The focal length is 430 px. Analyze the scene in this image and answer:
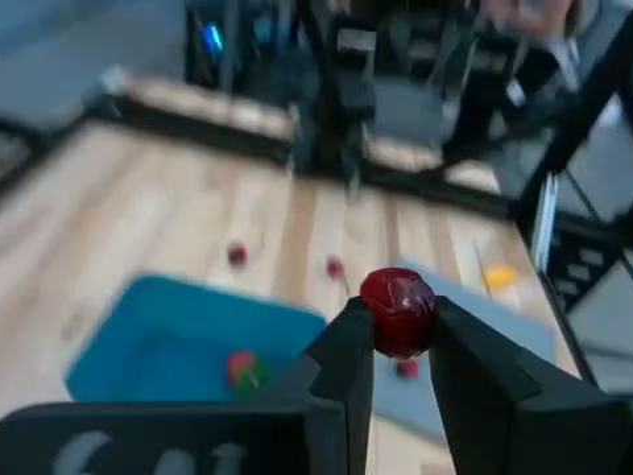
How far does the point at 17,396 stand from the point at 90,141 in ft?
1.297

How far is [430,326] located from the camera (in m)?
0.095

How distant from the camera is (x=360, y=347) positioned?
0.075 meters

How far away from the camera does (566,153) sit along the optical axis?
65.6 centimetres

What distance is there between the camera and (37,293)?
445 millimetres

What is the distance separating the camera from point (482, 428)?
6.6 cm

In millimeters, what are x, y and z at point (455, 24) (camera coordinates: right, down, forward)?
(137, -210, 408)

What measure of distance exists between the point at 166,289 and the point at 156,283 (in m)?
0.012

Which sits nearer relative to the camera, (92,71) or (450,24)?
(450,24)

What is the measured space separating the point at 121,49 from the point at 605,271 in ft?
9.526

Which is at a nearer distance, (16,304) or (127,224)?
(16,304)

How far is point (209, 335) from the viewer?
0.446 metres

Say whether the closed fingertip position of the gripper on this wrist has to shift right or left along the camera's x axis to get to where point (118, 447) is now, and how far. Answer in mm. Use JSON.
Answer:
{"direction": "left", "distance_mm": 38}

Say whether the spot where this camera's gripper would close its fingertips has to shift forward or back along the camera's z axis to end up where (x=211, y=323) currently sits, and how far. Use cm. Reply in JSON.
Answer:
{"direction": "forward", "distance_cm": 32.8}

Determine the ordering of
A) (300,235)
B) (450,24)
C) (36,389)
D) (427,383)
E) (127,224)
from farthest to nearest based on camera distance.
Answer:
(300,235)
(127,224)
(427,383)
(450,24)
(36,389)

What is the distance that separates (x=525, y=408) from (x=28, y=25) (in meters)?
3.395

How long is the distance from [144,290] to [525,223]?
0.630 meters

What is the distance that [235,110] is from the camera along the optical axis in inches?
31.67

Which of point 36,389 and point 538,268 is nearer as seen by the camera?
point 36,389

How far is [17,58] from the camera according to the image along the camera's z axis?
2384mm

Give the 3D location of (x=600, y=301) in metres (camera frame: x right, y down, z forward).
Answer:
(1.450, 0.327, 2.029)

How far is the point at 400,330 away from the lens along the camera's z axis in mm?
95

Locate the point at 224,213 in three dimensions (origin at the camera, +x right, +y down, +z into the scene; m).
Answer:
(-0.123, -0.033, 0.599)

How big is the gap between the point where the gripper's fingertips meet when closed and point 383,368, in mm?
373

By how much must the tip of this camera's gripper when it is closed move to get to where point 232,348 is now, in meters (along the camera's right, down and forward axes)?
(-0.105, 0.093, 0.334)

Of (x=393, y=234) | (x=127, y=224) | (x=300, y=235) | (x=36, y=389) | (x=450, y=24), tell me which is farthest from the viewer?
(x=393, y=234)

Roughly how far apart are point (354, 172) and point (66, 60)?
244.4 centimetres
